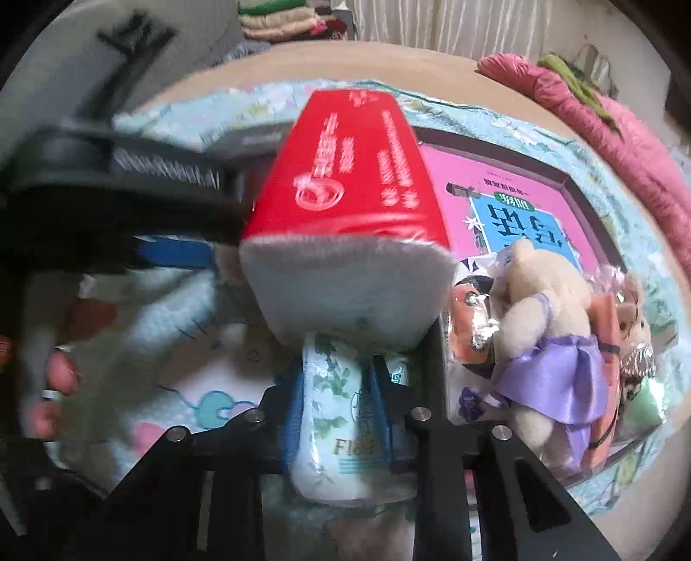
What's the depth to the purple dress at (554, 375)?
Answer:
2.7 inches
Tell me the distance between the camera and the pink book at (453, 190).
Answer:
8.2 inches
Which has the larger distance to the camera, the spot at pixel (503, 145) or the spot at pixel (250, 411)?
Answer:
The spot at pixel (503, 145)
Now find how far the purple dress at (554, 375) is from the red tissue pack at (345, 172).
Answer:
4.1 inches
